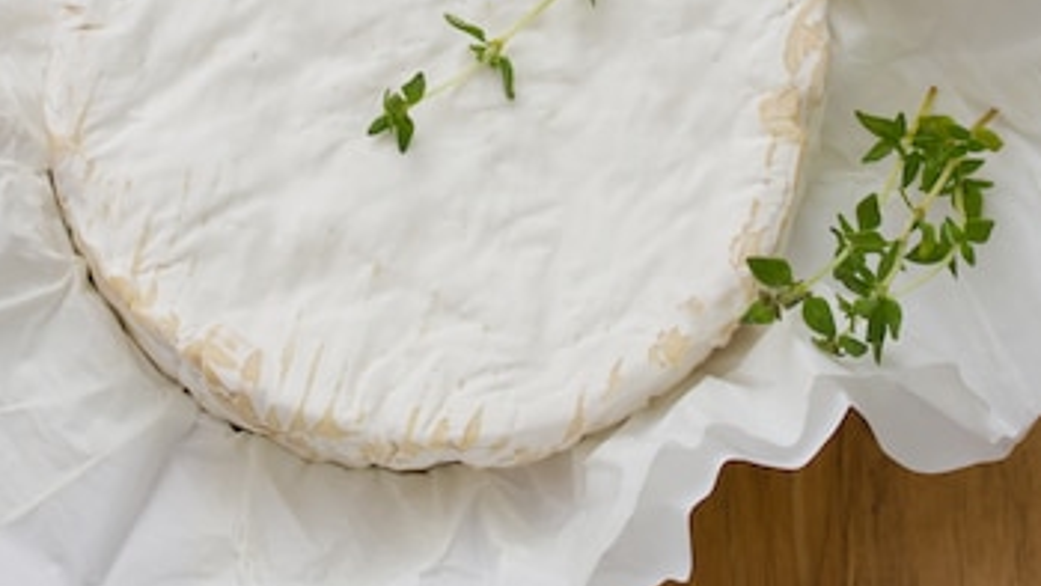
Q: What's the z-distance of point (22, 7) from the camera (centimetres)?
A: Approximately 56.3 centimetres.
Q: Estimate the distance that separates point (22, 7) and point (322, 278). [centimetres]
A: About 6.0 centimetres apart.
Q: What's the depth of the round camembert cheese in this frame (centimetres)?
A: It's about 55.1 centimetres away.
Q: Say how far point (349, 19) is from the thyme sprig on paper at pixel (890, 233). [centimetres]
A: Estimated: 8.1 centimetres.
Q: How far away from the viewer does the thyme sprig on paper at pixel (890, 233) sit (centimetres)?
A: Roughly 55.1 centimetres from the viewpoint.
